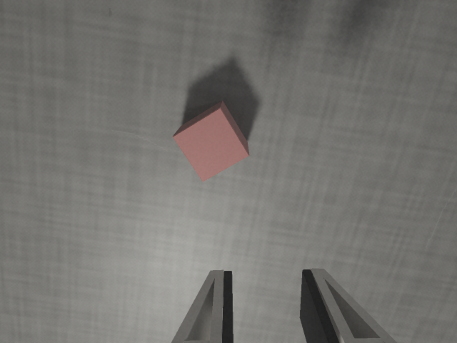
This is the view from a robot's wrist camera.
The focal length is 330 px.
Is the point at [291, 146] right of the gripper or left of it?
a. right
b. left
a
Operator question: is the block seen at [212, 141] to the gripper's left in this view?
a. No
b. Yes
b
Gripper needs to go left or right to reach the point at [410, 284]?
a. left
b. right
b
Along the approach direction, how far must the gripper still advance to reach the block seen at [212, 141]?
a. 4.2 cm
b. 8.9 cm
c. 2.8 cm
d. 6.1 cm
d
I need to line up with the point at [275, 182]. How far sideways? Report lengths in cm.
Right by 1.4 cm.
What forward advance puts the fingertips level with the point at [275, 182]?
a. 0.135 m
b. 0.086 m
b
